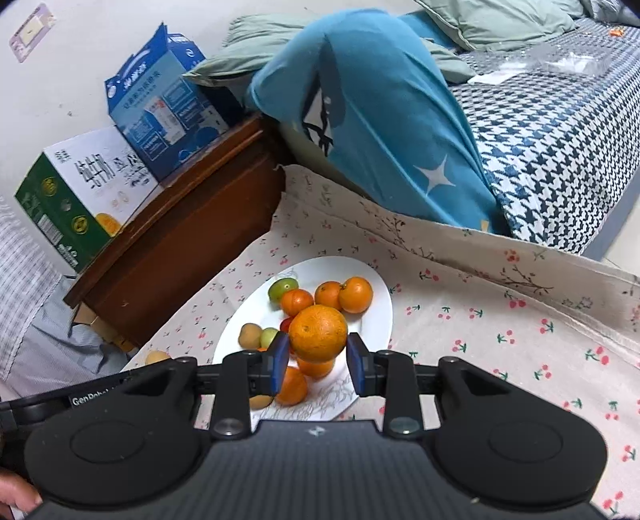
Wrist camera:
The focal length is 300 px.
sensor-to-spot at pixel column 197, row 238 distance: 46.0 centimeters
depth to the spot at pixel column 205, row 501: 3.5 centimeters
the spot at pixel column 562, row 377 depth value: 13.4 centimeters
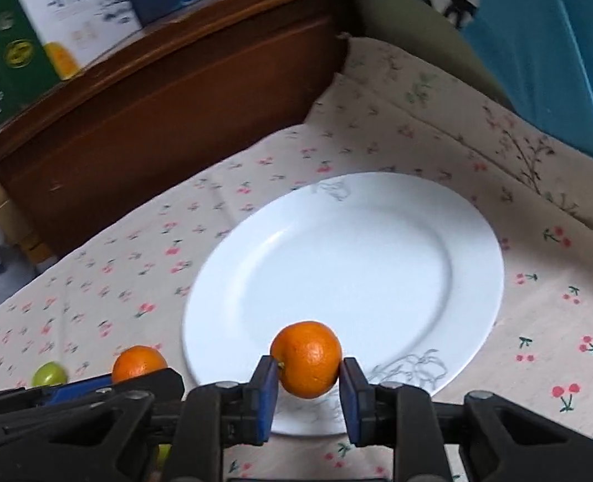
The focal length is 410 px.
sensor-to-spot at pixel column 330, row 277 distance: 26.8 centimeters
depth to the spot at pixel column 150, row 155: 44.2 centimeters
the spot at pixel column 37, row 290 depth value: 39.9 centimeters
